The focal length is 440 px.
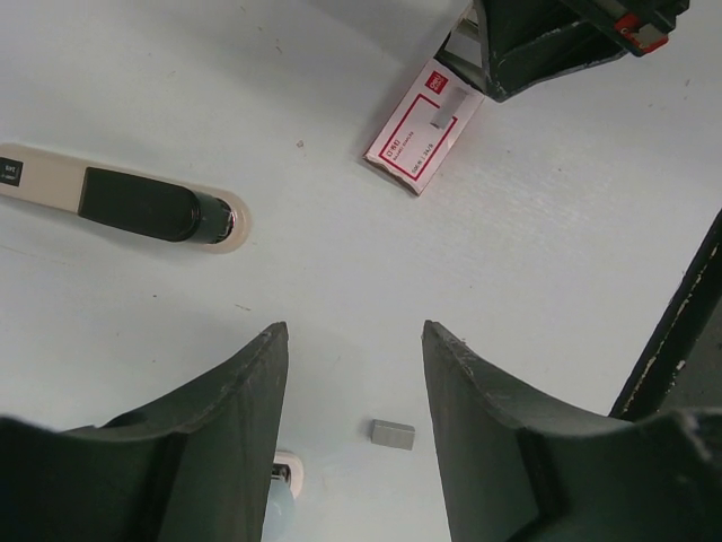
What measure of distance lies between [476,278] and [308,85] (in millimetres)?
151

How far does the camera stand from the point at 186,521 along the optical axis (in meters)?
0.066

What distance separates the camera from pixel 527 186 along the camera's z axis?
260 millimetres

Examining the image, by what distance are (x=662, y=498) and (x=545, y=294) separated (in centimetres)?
24.6

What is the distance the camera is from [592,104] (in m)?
0.255

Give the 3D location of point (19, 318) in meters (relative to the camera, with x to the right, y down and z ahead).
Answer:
(-0.220, 0.028, 0.277)

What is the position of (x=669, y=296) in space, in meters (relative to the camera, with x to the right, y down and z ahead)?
(0.186, 0.013, 0.266)

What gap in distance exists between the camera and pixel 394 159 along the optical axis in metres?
0.250

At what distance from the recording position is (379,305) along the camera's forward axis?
10.59 inches

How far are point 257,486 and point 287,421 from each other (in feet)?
0.587

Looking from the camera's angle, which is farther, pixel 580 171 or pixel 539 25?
pixel 580 171

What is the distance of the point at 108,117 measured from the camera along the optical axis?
0.263 m

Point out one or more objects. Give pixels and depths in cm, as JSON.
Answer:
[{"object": "staple box", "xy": [423, 130], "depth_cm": 24.7}, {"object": "staples", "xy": [393, 434], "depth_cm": 27.5}]

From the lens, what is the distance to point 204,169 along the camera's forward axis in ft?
0.866

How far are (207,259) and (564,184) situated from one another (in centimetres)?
21.9

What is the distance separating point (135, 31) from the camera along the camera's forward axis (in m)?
0.257

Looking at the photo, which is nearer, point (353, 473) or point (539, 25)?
point (539, 25)
